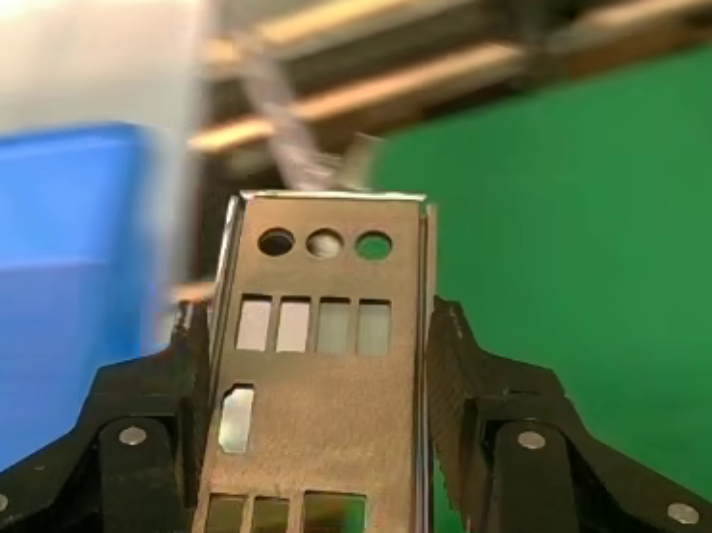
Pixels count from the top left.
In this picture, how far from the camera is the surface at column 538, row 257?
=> Roughly 64.2 cm.
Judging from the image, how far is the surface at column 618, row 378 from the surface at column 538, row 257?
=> Roughly 12.1 cm.
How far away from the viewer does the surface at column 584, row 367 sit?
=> Roughly 57.1 cm.
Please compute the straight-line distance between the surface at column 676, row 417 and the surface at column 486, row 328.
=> Roughly 14.0 cm.
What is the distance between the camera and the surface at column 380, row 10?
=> Roughly 86.9 cm.
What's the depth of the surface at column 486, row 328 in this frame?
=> Roughly 61.1 cm.
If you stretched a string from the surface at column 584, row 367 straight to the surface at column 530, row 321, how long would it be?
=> Roughly 5.4 cm.
